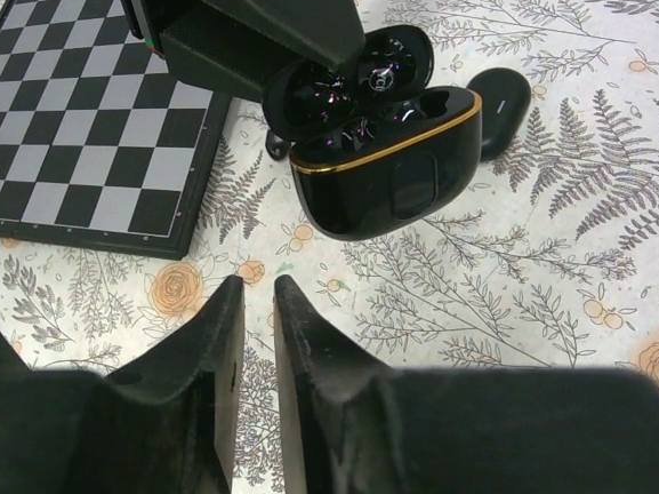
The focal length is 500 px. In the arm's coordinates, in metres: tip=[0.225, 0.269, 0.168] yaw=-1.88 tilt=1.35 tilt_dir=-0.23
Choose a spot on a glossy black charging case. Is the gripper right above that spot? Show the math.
Glossy black charging case: at (382, 133)
Going straight down, the gripper lands at: (356, 373)
Offset right in the image ≈ 0.044 m
Offset up in the image ≈ 0.027 m
Image right, in the arm's axes = (cos(yaw), sin(yaw)) = (cos(-1.88), sin(-1.88)) = (-0.304, -0.953)
Image up, in the arm's axes = (-sin(yaw), cos(yaw)) = (0.953, -0.304)
Move = offset right · image right + offset up · image up = 0.044 · (-0.304, -0.953) + 0.027 · (0.953, -0.304) = (0.012, -0.050) m
Goal = tip + move = (0.225, 0.269) + (0.012, -0.050) = (0.237, 0.219) m
Length of the move = √(0.012² + (-0.050)²) = 0.051 m
Lined up (within 0.02 m)? 0.051 ≥ 0.02, so no
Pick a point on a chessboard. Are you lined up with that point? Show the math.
Chessboard: at (72, 153)
Going straight down, the gripper lands at: (356, 373)
Offset right in the image ≈ -0.214 m
Offset up in the image ≈ 0.186 m
Image right, in the arm's axes = (cos(yaw), sin(yaw)) = (cos(-1.88), sin(-1.88)) = (-0.304, -0.953)
Image up, in the arm's axes = (-sin(yaw), cos(yaw)) = (0.953, -0.304)
Move = offset right · image right + offset up · image up = -0.214 · (-0.304, -0.953) + 0.186 · (0.953, -0.304) = (0.242, 0.147) m
Goal = tip + move = (0.225, 0.269) + (0.242, 0.147) = (0.467, 0.416) m
Length of the move = √(0.242² + 0.147²) = 0.283 m
Lined up (within 0.02 m)? 0.283 ≥ 0.02, so no
